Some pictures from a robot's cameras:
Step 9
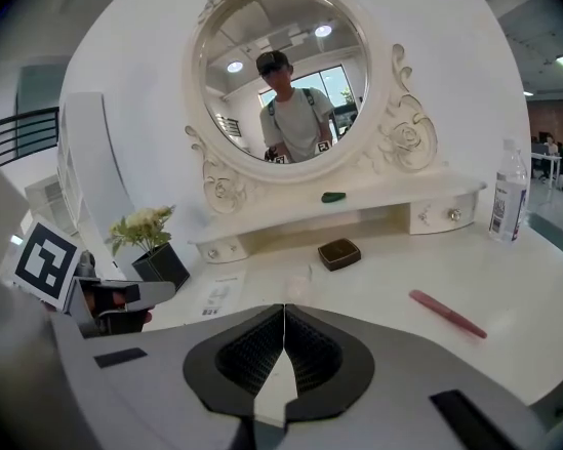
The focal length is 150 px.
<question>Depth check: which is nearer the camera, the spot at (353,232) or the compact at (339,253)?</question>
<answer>compact at (339,253)</answer>
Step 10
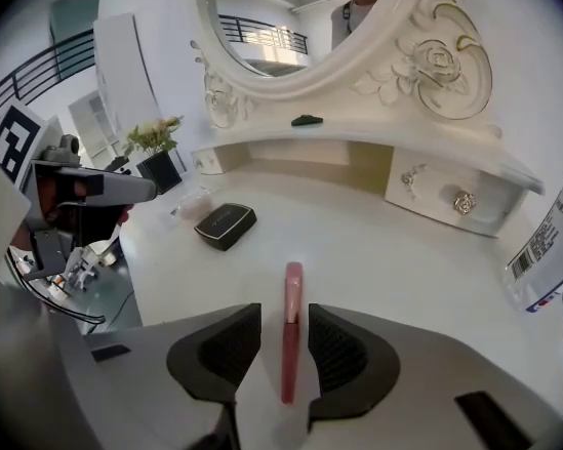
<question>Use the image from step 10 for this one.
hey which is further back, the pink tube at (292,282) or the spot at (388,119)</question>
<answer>spot at (388,119)</answer>
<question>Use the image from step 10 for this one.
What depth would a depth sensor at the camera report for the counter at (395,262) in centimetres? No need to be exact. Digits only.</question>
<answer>12</answer>
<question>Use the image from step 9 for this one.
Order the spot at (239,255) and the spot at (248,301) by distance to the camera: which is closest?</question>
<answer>spot at (248,301)</answer>
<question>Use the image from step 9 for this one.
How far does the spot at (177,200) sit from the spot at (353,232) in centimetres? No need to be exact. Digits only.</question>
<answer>62</answer>
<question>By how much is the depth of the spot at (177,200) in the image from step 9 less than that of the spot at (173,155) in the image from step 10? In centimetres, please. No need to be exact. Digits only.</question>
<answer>31</answer>
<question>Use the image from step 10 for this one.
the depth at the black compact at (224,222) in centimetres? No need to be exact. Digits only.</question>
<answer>19</answer>
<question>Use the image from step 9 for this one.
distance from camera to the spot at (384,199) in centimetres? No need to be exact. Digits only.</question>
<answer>25</answer>
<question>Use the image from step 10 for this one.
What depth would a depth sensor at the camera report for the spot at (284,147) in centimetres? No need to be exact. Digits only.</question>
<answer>36</answer>
